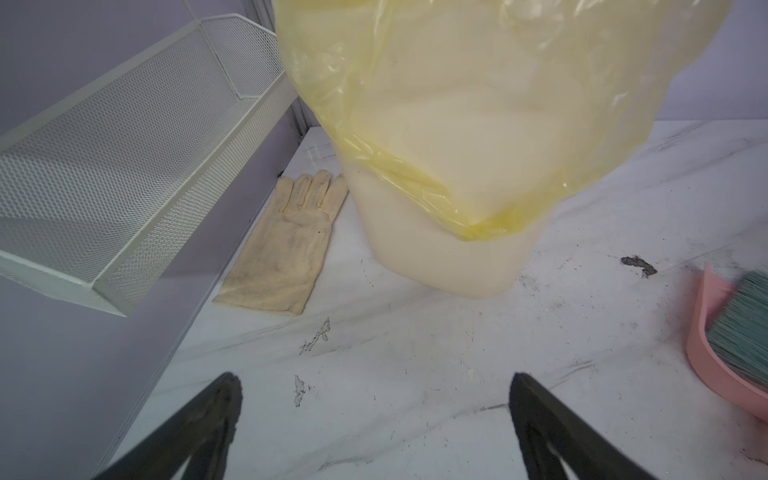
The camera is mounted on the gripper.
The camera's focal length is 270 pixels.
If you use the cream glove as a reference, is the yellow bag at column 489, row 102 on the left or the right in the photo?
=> Right
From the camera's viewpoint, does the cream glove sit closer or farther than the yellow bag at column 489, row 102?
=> Farther
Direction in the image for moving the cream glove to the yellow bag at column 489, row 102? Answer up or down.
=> Up
